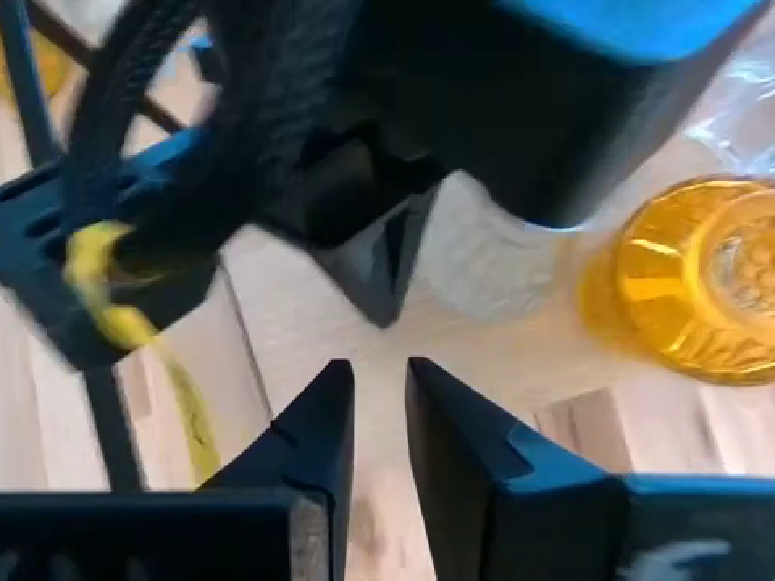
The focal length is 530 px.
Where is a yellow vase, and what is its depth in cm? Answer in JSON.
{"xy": [707, 292], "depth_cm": 15.6}
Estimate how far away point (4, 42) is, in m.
0.165
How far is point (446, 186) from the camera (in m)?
0.272
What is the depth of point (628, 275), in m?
0.178
